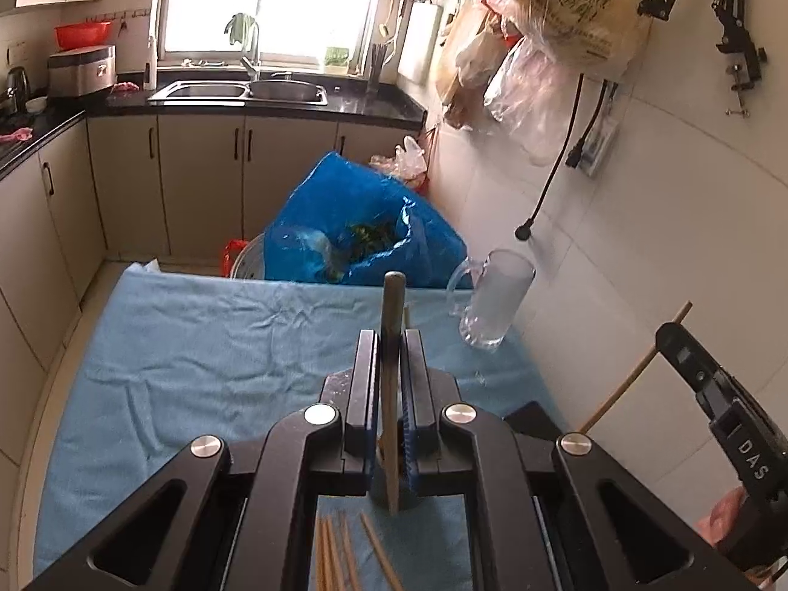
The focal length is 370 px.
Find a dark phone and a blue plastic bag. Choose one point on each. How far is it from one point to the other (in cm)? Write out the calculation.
Dark phone: pixel (527, 415), depth ≈ 47.2 cm
Blue plastic bag: pixel (358, 234), depth ≈ 91.5 cm
Difference across the image ≈ 39.0 cm
Depth difference = 91.5 - 47.2 = 44.3 cm
Straight-line distance = √(difference across the image² + depth difference²) = √(39.0² + 44.3²) = 59.0 cm
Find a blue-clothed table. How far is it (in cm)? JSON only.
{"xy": [200, 385], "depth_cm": 41.4}
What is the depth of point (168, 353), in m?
0.435
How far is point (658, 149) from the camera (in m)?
0.453
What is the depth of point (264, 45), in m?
1.672
